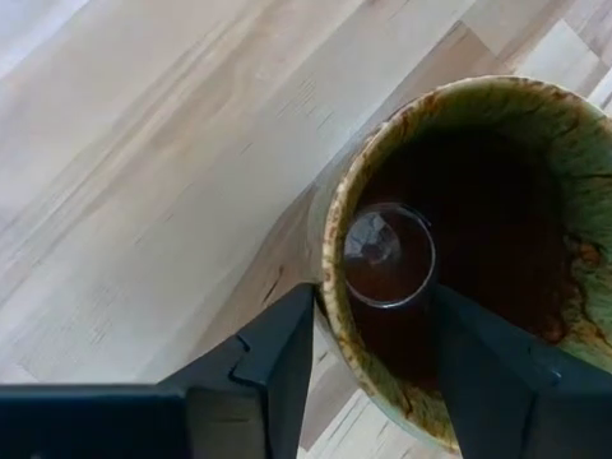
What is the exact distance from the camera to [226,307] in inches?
8.03

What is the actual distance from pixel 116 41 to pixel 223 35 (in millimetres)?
50

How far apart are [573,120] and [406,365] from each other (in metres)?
0.095

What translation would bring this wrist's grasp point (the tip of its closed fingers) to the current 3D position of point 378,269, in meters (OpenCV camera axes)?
(0.017, 0.000, 0.096)

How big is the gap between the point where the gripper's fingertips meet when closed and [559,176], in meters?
0.076

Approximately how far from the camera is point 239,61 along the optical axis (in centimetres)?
21.0

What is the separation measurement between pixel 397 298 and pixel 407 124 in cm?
12.2

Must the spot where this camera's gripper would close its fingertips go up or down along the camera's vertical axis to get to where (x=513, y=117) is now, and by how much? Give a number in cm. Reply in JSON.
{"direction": "up", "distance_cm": 5.3}

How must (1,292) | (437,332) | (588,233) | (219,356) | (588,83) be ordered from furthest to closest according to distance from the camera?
1. (588,83)
2. (1,292)
3. (588,233)
4. (437,332)
5. (219,356)

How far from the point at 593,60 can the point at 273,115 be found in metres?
0.198

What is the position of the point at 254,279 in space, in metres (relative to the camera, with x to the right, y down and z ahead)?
(-0.025, 0.025, 0.206)

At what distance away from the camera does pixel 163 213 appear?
202mm

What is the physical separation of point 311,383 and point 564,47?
24.2cm

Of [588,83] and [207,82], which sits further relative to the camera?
[588,83]

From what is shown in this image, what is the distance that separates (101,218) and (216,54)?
0.096 metres

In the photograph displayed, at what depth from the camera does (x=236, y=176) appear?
20.7cm

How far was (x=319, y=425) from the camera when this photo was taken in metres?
0.207

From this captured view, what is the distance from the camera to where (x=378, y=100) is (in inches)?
8.58

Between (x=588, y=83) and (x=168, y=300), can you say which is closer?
(x=168, y=300)

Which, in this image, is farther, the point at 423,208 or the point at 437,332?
the point at 423,208

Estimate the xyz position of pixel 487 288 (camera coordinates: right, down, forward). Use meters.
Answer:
(0.077, 0.025, 0.168)

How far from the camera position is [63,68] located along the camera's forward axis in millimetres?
199

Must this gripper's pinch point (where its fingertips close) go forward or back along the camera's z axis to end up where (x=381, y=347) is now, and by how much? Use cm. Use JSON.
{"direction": "forward", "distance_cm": 5.9}

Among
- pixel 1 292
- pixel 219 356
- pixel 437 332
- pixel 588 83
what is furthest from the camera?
pixel 588 83

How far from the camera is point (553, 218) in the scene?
0.138 meters

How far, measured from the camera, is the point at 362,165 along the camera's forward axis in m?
0.096

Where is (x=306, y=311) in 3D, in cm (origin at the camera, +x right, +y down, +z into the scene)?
(0.0, 1.8, 8.9)
